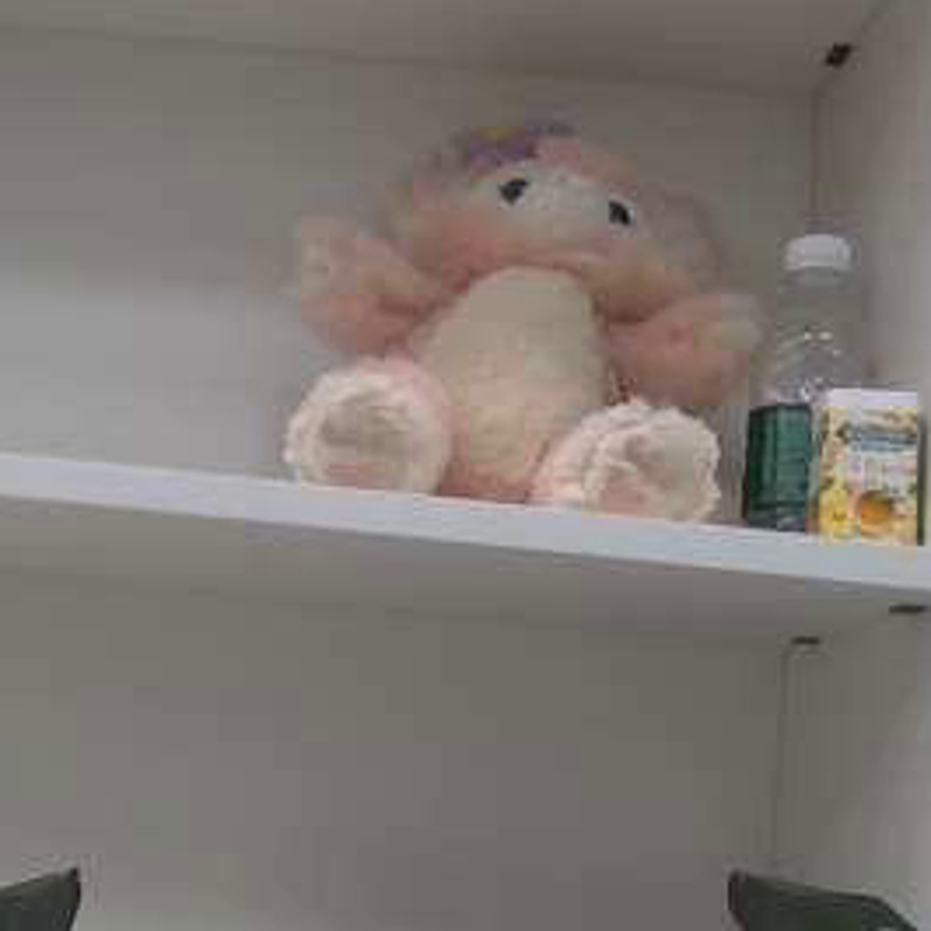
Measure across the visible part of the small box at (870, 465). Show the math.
True size ≈ 4.7 cm
Edge pixels: (813, 462), (921, 468)
Size in pixels = √((921 − 813)² + (468 − 462)²) = 108 px
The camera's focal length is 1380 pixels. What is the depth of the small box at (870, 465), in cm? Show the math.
Distance from the camera = focal length × true size ÷ size in pixels = 1380 × 4.7 ÷ 108 = 60.1 cm
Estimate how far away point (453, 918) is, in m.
0.775
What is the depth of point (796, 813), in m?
0.744
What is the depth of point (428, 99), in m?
0.843
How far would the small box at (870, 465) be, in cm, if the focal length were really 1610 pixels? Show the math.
Distance from the camera = focal length × true size ÷ size in pixels = 1610 × 4.7 ÷ 108 = 70.1 cm
